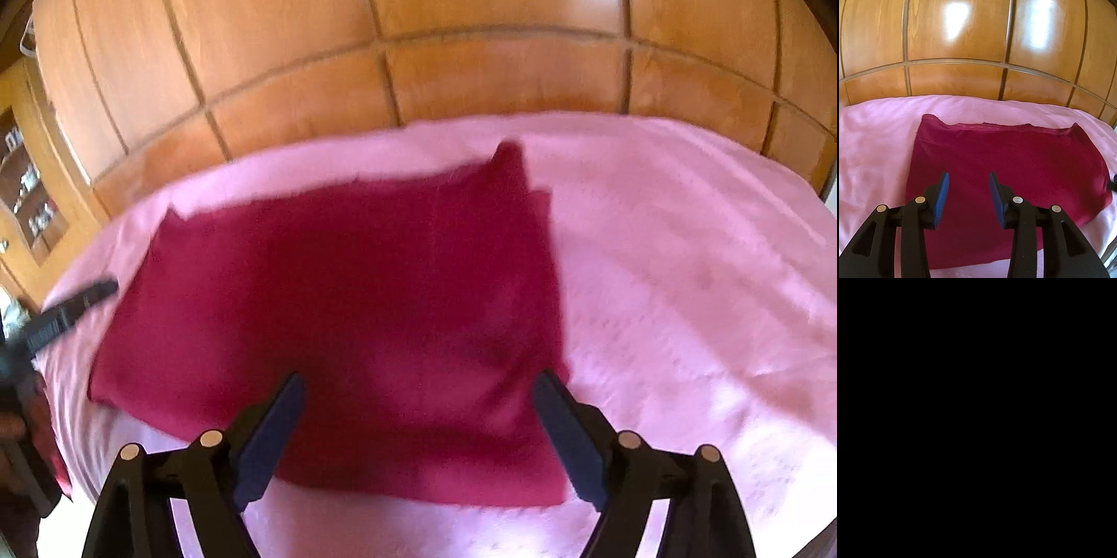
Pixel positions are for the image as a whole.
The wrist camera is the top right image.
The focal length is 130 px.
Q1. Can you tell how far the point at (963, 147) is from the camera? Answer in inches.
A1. 8.8 inches

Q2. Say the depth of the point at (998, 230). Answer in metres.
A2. 0.132 metres

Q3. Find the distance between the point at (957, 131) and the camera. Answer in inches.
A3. 9.7 inches

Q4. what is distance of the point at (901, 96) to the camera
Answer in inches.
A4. 18.4 inches

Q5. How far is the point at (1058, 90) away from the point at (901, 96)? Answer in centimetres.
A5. 70.6 centimetres

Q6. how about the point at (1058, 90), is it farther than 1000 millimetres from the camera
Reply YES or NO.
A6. NO

